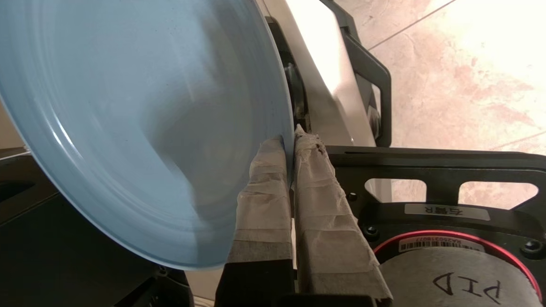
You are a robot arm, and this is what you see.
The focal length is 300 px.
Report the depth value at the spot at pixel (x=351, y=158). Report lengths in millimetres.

189mm.

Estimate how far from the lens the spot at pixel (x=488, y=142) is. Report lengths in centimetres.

69.6cm.

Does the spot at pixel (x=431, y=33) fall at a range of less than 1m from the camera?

Yes.

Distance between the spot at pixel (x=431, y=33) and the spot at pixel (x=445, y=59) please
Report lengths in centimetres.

6.2cm.

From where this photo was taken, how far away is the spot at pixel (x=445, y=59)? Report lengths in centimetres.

65.4cm.

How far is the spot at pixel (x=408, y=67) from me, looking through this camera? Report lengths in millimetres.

685mm.

